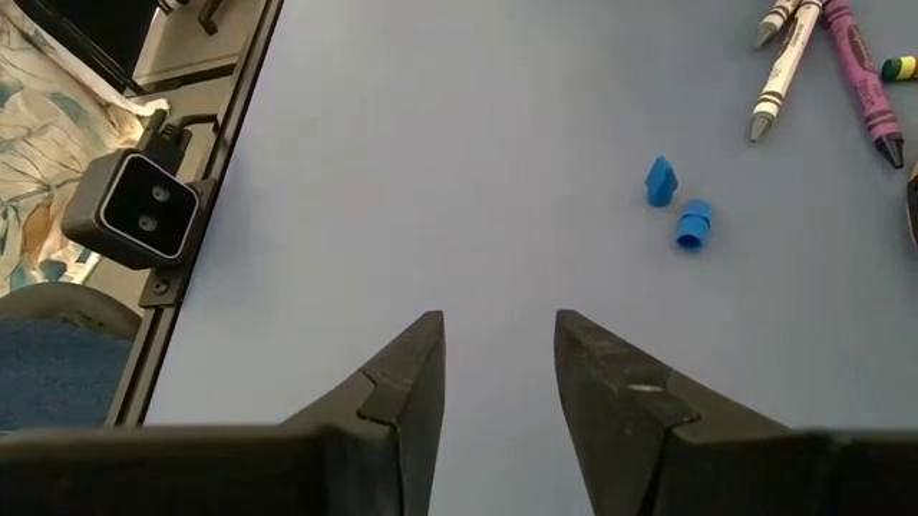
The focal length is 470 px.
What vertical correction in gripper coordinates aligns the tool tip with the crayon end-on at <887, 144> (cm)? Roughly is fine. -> 3 cm up
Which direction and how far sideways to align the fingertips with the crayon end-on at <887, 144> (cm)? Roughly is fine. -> 15 cm to the right
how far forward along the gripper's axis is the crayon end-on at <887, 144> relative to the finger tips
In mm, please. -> 85 mm
